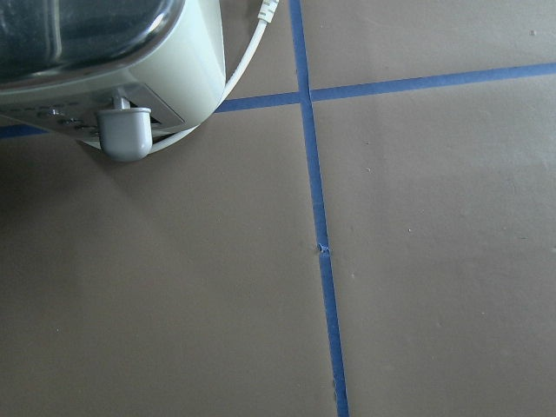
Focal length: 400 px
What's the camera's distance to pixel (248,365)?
35.0 cm

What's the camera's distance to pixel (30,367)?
34.5 cm

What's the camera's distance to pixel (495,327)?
35.5 cm

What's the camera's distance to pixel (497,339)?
35.5 cm

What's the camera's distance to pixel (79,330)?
34.6 cm

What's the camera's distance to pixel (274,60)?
34.7 cm

